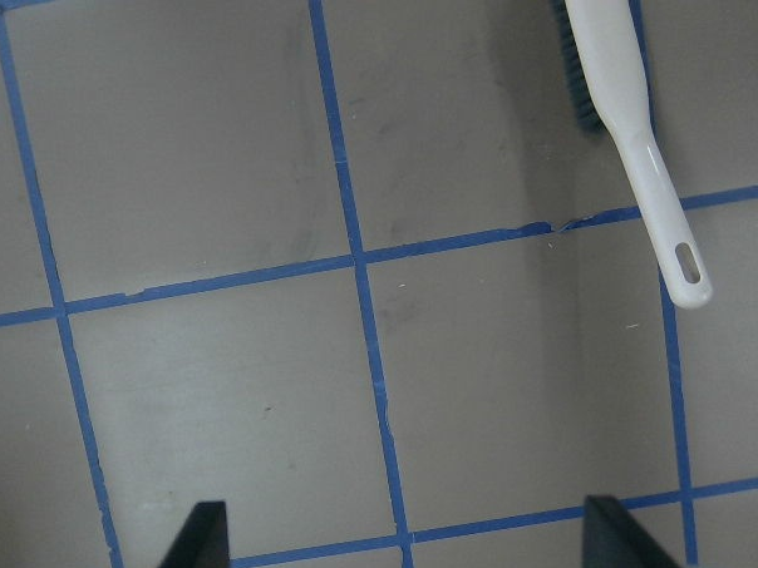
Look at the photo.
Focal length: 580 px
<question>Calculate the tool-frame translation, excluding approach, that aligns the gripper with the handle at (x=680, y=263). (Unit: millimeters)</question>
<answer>right 196 mm, up 62 mm</answer>
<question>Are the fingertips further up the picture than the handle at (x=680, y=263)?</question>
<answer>no</answer>
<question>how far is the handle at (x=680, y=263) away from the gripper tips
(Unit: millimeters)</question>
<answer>302 mm</answer>
